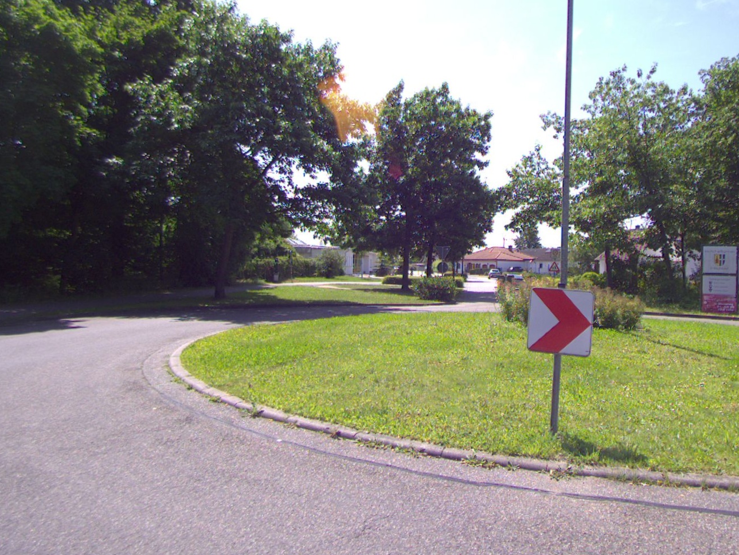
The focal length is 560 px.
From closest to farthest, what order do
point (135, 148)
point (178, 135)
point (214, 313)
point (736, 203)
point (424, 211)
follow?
point (214, 313), point (135, 148), point (178, 135), point (736, 203), point (424, 211)

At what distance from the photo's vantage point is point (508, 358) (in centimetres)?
725

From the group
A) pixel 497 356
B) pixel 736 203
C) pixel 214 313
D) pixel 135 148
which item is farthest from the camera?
pixel 736 203

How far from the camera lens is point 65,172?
17805mm

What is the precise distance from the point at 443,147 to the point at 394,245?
371 inches

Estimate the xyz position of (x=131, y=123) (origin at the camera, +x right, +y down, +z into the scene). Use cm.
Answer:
(-749, -469, 1844)

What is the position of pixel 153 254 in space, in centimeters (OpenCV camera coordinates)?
(-1054, -110, 2876)

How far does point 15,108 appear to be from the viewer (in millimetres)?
15657

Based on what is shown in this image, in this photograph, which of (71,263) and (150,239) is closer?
(71,263)

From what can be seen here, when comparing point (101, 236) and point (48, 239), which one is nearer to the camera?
point (48, 239)

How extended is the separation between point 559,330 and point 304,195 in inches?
758

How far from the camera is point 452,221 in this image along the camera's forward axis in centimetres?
3242

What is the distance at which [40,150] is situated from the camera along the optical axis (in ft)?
56.0

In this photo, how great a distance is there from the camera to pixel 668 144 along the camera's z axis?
26.9m

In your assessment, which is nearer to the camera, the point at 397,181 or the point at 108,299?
the point at 108,299

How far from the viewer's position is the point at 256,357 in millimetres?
7547

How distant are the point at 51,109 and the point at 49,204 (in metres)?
4.76

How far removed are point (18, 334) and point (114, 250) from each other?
14.5m

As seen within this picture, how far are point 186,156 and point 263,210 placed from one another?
3361 millimetres

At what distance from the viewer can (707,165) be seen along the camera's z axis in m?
24.6

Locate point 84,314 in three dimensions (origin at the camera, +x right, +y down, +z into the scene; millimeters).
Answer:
(-7363, 923, 15357)

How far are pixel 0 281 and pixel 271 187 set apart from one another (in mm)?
10156

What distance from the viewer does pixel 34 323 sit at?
13.1 meters
